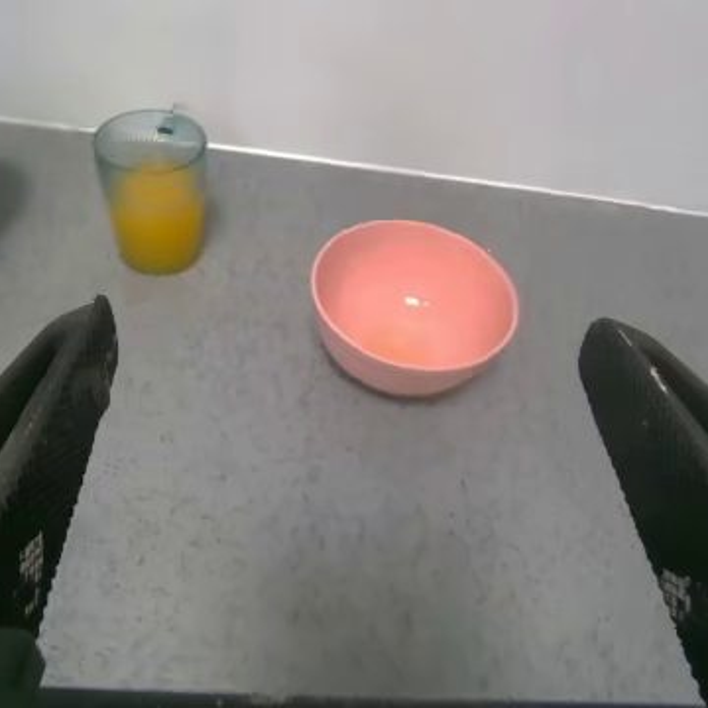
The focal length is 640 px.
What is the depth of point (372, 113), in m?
0.619
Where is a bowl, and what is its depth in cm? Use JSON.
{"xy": [413, 295], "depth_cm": 51.3}
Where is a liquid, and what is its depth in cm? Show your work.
Pixel: (156, 195)
Opposite edges: (113, 218), (203, 218)
Apparent size = 203 - 113 = 90 px
Physical size ≈ 7.1 cm
Depth = focal length * physical size / apparent size = 640 * 7.1 / 90 = 50.5 cm
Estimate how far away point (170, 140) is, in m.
0.527
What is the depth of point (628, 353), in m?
0.106
